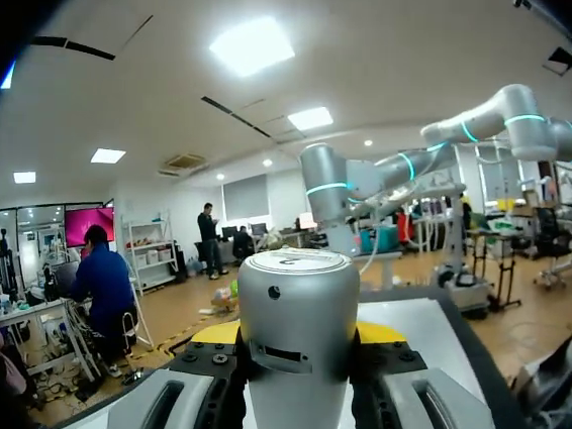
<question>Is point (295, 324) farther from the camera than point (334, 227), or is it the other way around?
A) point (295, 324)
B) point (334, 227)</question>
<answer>B</answer>
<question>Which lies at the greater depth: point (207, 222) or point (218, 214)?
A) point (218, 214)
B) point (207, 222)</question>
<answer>A</answer>
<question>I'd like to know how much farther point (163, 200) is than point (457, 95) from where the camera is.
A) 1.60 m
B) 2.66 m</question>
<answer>B</answer>
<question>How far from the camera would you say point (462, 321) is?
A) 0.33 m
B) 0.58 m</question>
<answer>A</answer>
